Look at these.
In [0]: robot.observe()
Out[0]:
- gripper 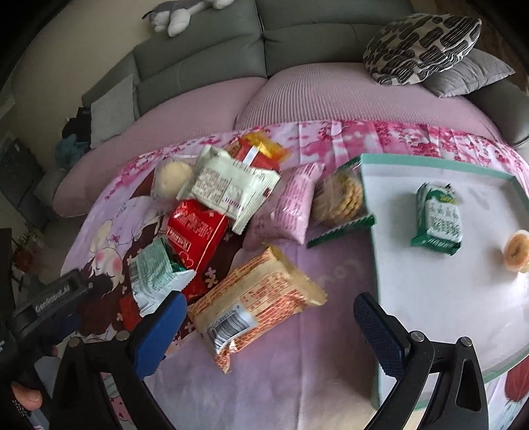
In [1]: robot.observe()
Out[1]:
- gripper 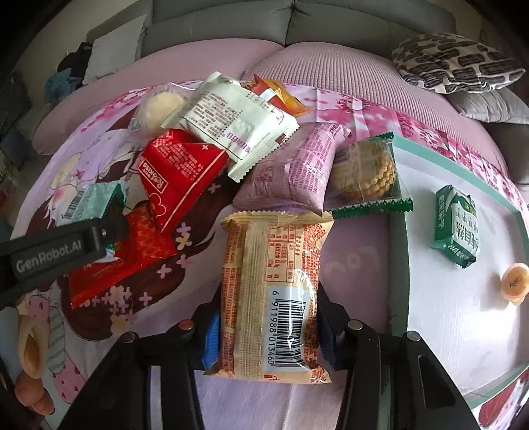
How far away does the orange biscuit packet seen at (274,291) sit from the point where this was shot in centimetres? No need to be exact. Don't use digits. Nine centimetres.
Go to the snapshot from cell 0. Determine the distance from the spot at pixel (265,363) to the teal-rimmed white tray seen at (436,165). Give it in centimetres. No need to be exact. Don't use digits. Twenty-seven centimetres.
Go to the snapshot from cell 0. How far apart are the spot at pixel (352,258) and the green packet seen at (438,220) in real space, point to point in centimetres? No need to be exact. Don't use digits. Nine centimetres.
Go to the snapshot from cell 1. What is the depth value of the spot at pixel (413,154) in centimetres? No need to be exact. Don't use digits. Fifteen centimetres.
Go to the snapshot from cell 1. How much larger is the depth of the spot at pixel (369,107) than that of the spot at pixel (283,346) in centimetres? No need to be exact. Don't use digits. Fifteen centimetres.
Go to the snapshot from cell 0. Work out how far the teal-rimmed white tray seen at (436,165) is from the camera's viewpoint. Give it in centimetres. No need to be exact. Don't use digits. Seventeen centimetres.
